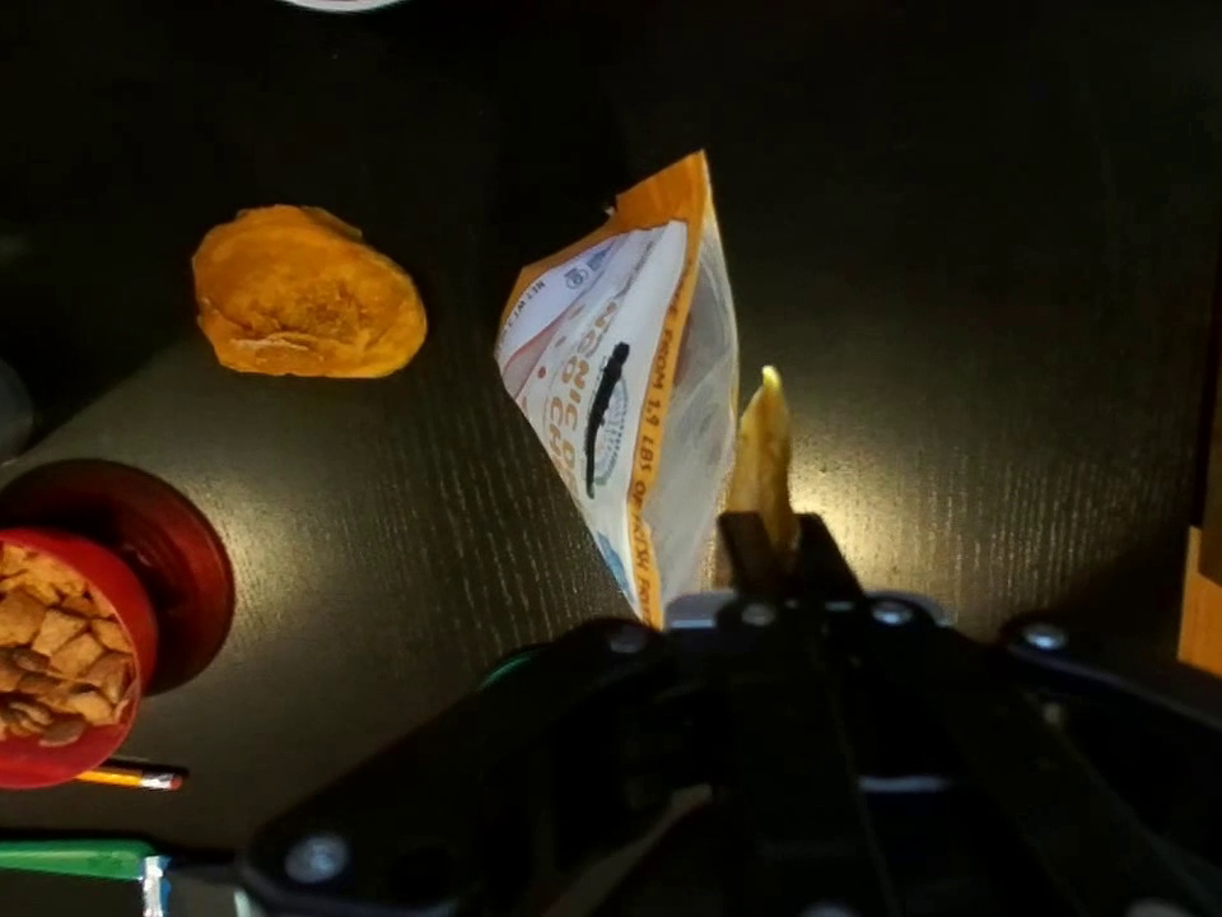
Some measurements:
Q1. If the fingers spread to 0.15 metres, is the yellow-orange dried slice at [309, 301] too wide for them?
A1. No

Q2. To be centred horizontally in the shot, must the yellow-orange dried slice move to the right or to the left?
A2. right

